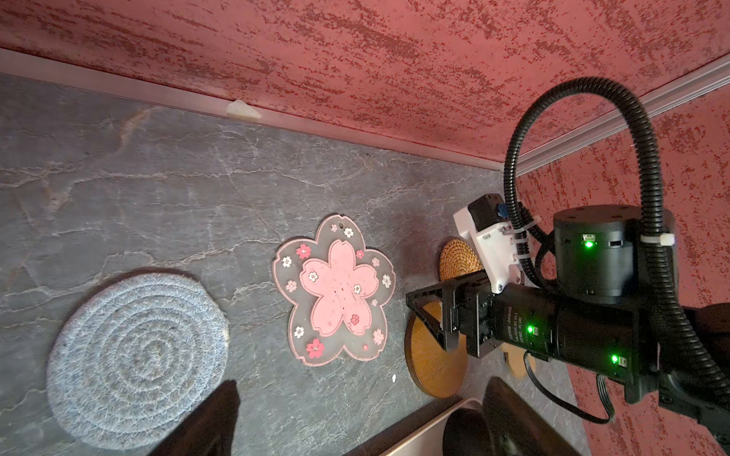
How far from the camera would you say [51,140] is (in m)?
0.207

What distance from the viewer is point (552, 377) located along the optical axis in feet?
1.777

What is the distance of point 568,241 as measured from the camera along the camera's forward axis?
0.221 meters

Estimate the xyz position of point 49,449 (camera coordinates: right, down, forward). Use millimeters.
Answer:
(-190, 125, 170)

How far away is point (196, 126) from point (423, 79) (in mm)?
253

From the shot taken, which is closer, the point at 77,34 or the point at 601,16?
the point at 77,34

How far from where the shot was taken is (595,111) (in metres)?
0.537

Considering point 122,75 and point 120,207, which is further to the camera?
point 122,75

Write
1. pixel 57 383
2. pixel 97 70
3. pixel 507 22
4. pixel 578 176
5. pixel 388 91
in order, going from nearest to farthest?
pixel 57 383 < pixel 97 70 < pixel 507 22 < pixel 388 91 < pixel 578 176

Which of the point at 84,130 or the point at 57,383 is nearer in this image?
the point at 57,383

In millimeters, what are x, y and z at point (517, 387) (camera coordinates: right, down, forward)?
(246, 242, 469)

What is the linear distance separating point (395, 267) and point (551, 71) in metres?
0.315

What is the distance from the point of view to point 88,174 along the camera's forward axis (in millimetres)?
215

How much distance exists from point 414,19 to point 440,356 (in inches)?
13.81

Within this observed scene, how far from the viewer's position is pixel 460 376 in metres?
0.381

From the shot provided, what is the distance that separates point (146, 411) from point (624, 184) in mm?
776

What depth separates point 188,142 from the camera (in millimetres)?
264

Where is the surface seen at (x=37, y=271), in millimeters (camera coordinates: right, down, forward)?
(-215, 27, 186)

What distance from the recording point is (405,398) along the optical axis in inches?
13.16

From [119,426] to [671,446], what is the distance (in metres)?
0.823

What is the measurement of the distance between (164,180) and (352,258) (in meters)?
0.196

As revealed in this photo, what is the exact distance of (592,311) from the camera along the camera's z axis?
0.227 metres

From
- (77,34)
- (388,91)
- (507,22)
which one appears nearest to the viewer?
(77,34)
